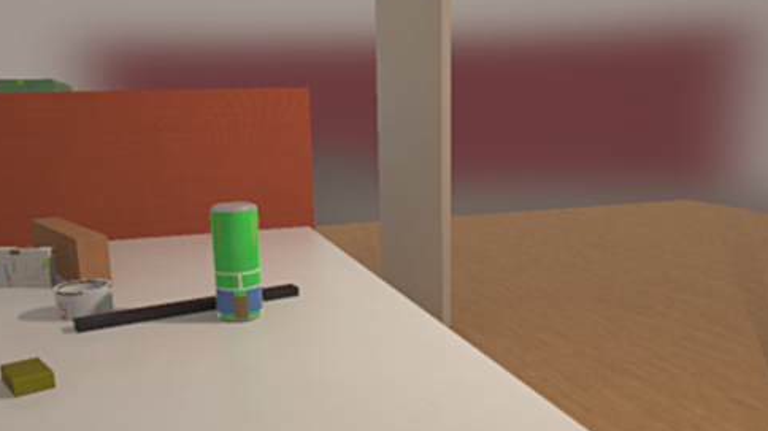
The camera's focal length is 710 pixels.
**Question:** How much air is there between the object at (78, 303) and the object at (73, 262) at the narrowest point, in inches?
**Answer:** 3.9 in

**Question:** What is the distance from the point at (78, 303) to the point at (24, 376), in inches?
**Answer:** 8.7 in

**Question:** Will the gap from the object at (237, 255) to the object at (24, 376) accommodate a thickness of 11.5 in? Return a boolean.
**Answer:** false

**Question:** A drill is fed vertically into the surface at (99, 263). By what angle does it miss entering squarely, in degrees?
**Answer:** 90 degrees

